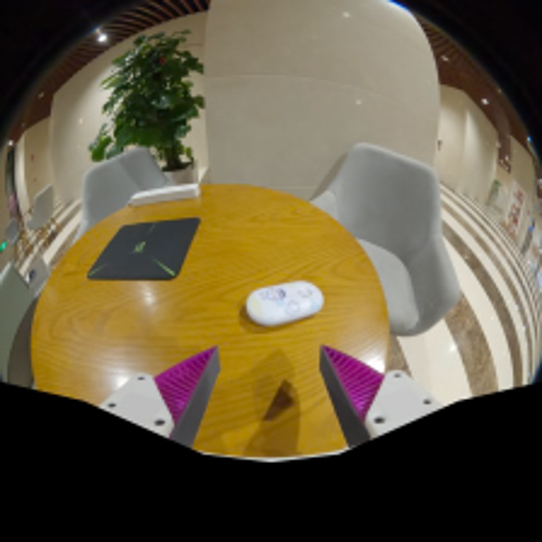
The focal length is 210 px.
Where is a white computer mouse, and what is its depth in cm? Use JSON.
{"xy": [281, 303], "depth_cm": 27.1}
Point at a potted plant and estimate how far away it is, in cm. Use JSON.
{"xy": [139, 114], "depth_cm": 97.7}
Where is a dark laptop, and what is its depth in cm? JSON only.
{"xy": [148, 250], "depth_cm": 38.7}
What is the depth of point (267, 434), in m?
0.170
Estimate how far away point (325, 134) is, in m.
0.878
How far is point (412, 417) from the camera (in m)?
0.054
